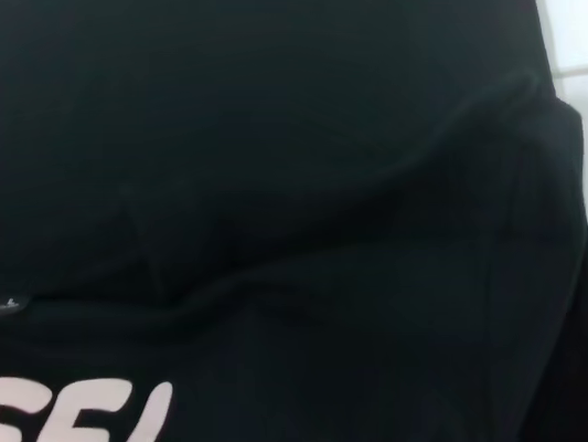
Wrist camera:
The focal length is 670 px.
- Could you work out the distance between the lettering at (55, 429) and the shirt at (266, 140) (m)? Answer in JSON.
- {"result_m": 0.152}
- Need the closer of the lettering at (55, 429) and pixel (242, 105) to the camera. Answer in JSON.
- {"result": "lettering at (55, 429)"}
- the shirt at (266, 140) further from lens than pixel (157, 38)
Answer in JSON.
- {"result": false}
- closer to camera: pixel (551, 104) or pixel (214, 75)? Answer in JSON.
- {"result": "pixel (551, 104)"}
